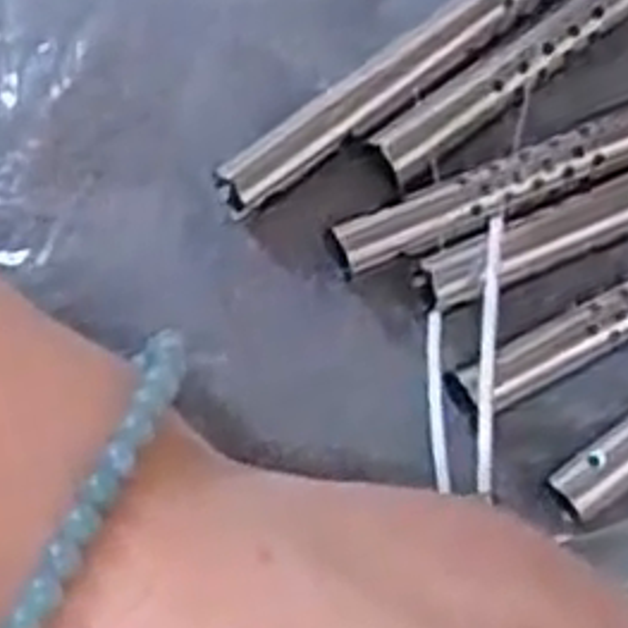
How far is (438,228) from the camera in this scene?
26.1cm

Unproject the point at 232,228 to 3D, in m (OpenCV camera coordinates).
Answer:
(-0.015, -0.015, 0.262)

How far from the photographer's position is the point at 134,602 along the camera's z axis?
0.20 metres

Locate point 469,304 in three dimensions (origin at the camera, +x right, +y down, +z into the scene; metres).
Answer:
(0.027, -0.002, 0.258)

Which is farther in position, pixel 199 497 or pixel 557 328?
pixel 557 328

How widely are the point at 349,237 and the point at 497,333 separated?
31mm

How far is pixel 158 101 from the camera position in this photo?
26.7 centimetres

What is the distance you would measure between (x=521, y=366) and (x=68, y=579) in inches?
3.69

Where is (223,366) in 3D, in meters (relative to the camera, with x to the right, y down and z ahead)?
(-0.016, 0.009, 0.254)

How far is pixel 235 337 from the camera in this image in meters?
0.26

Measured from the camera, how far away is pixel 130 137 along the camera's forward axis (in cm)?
26.5

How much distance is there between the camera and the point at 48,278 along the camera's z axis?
256mm

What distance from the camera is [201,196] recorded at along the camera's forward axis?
0.863 feet

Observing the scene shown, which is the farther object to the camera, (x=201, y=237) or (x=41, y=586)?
(x=201, y=237)

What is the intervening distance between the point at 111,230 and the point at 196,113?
28 millimetres

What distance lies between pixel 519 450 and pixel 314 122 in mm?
69

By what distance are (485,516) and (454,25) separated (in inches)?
3.65

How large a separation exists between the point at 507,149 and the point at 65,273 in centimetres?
8.2

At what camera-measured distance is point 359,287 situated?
0.859ft

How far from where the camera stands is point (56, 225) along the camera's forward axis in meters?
0.26
